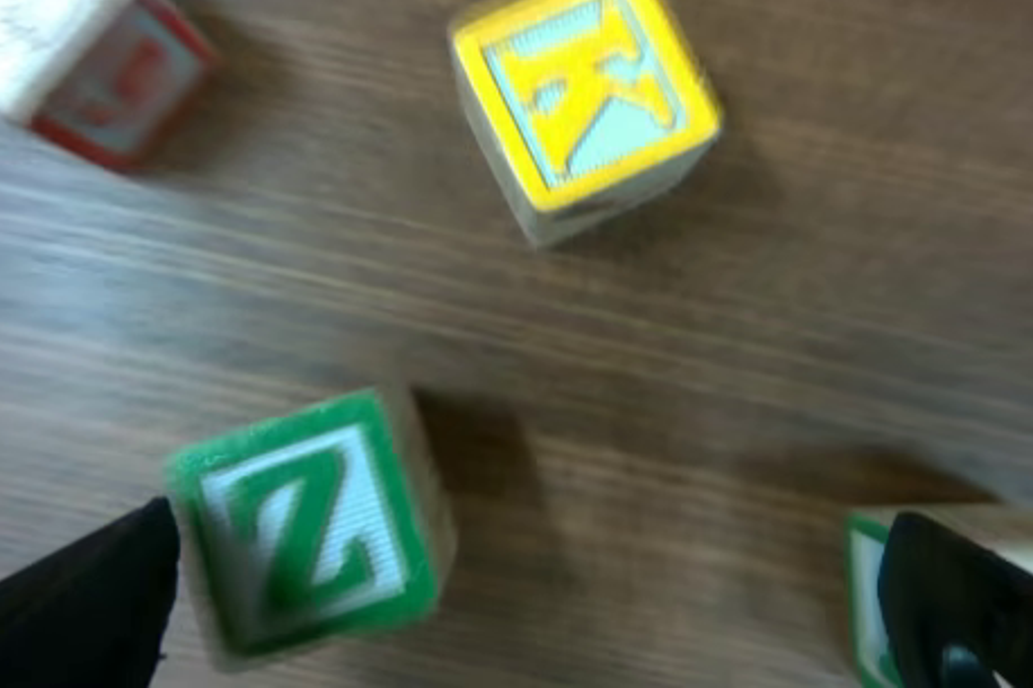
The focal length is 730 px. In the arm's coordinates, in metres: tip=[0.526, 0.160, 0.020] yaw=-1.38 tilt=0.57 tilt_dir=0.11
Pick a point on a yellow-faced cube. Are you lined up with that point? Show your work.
Yellow-faced cube: pixel (589, 102)
Going straight down, the gripper lands at: (520, 505)
Offset right in the image ≈ 0.009 m
Offset up in the image ≈ 0.060 m
Image right, in the arm's axes = (cos(yaw), sin(yaw)) = (cos(-1.38), sin(-1.38)) = (0.190, -0.982)
Image up, in the arm's axes = (-sin(yaw), cos(yaw)) = (0.982, 0.190)
Move = offset right * image right + offset up * image up = 0.009 * (0.190, -0.982) + 0.060 * (0.982, 0.190) = (0.061, 0.003) m
New position = tip + move = (0.526, 0.160) + (0.061, 0.003) = (0.587, 0.163) m
Distance to move = sqrt(0.061^2 + 0.003^2) = 0.061 m
Lined up (within 0.02 m)? 0.061 >= 0.02, so no
